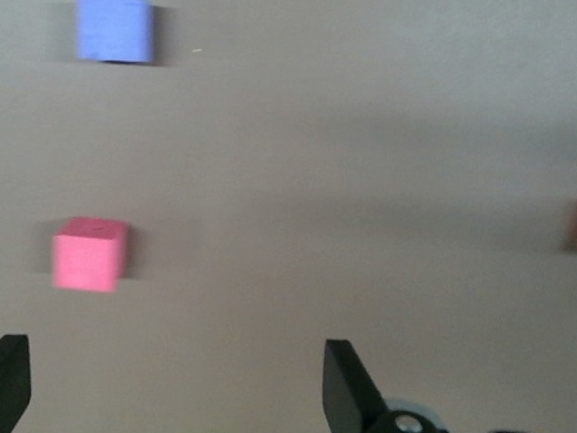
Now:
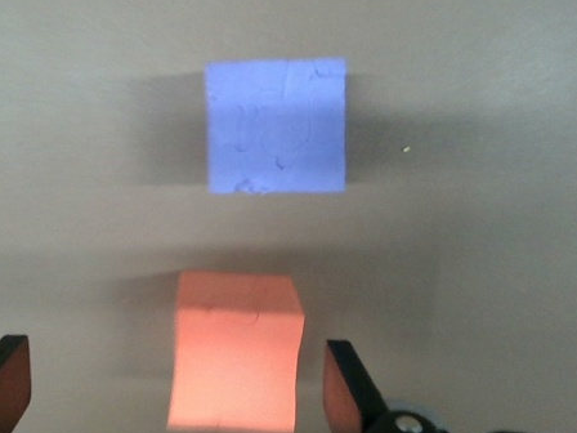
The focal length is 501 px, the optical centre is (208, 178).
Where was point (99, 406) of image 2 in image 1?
[28, 186]
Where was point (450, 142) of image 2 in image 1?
[220, 48]
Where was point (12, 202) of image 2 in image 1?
out of view
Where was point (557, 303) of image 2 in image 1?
[278, 142]
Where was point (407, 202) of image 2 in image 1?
[196, 80]
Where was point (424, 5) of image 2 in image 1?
out of view
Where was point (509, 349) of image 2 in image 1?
[252, 167]
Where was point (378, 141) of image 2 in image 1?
[181, 45]
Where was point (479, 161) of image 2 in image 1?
[236, 60]
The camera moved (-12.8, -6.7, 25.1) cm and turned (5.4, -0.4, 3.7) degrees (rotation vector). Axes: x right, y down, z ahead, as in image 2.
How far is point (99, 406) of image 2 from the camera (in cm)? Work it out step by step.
Match in image 1: (28, 186)
Lens distortion: small
With the camera's turn undone = (28, 186) rotated by (-5.4, 0.4, -3.7) degrees = (33, 245)
Shift in y = 245 - 406 = -161 px
Pixels from centre = 245 - 178 = 67 px
Depth = (focal length * move down - pixels from centre * move ahead) / shift = (501 * (-6.7) - 67 * 25.1) / (-161) = (-3356.7 - 1681.7) / (-161) = -5038.4 / (-161) = 31.3 cm
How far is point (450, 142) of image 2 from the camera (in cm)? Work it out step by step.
Match in image 1: (220, 48)
Lens distortion: small
With the camera's turn undone = (220, 48) rotated by (-5.4, 0.4, -3.7) degrees = (216, 97)
Shift in x = 216 - 450 = -234 px
Pixels from centre = 216 - 208 = 8 px
Depth = (focal length * move right - pixels from centre * move ahead) / shift = (501 * (-12.8) - 8 * 25.1) / (-234) = (-6412.8 - 200.8) / (-234) = -6613.6 / (-234) = 28.3 cm
